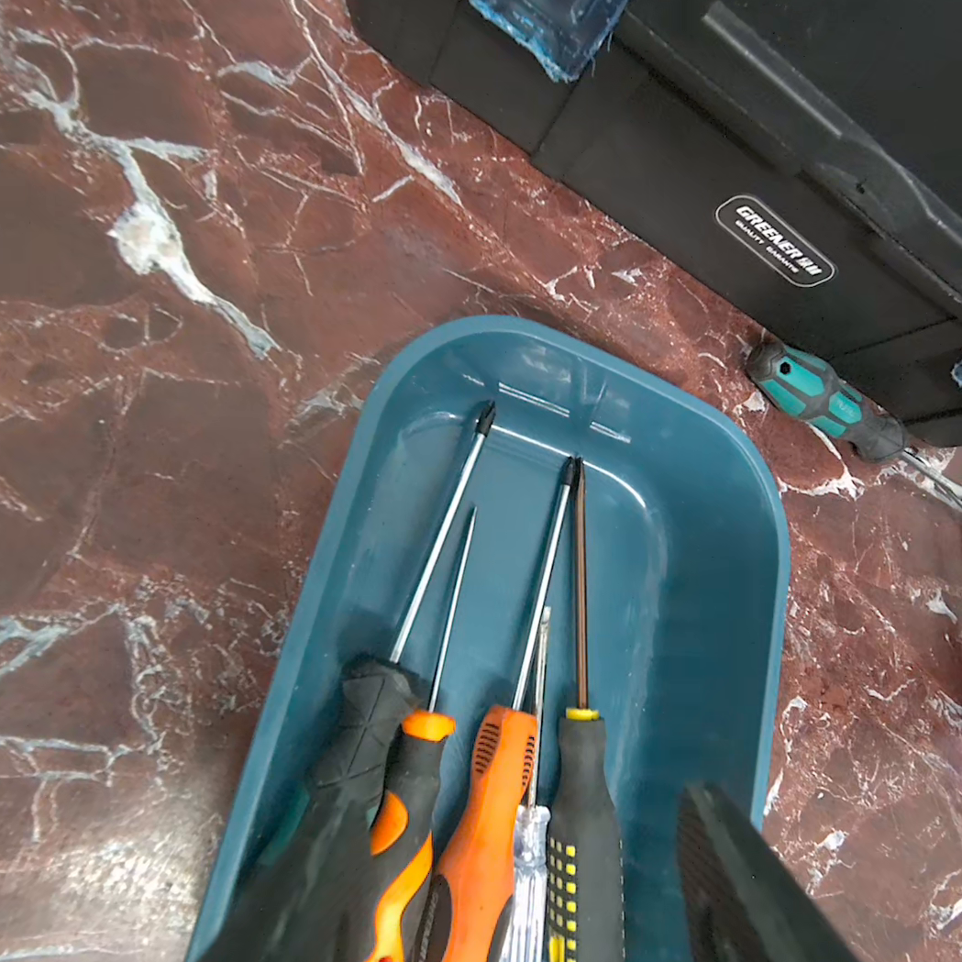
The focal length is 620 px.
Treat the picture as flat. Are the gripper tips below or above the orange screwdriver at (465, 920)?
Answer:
Above
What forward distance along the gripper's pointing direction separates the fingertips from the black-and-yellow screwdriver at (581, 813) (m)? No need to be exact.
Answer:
0.09 m
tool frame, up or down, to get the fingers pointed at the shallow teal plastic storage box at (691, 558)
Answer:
Down
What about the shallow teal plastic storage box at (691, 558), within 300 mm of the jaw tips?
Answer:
Yes
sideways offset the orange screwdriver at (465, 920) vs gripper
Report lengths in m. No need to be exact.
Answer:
0.02 m left
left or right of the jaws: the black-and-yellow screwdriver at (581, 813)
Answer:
Right
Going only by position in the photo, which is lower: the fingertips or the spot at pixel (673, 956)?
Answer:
The spot at pixel (673, 956)
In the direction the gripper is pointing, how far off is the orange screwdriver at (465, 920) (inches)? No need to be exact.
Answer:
2 in
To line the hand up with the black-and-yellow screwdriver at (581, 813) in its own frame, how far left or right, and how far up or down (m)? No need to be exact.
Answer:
0.02 m right / 0.13 m down
